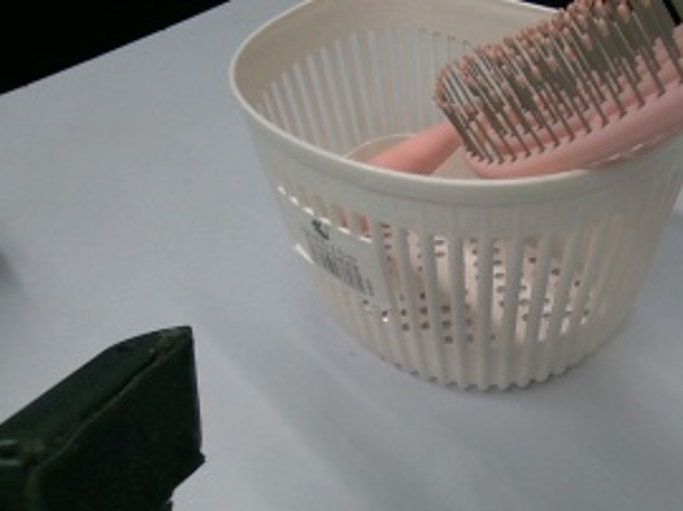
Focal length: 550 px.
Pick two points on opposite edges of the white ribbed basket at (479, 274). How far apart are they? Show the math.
Actual size ≈ 17.3 cm
Edges: (258, 33), (630, 308)
Size in the image = sqrt((630 - 258)^2 + (308 - 33)^2) = 463 px
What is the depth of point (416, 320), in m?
0.183
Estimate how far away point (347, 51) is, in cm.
24.2
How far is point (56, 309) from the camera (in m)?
0.268
